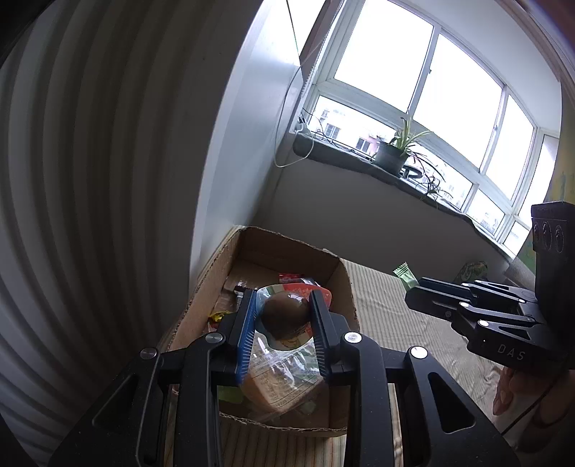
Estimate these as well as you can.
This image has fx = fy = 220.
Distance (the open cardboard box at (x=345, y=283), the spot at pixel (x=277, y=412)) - 20.0 centimetres
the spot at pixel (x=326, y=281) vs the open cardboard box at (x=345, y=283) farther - the spot at pixel (x=326, y=281)
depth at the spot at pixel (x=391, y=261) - 92.5 centimetres
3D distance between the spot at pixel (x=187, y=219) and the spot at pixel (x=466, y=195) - 217.9 centimetres
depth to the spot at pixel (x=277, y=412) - 13.5 centimetres
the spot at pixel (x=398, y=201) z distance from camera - 80.0 centimetres
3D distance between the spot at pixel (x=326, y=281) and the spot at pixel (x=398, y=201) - 63.3 centimetres
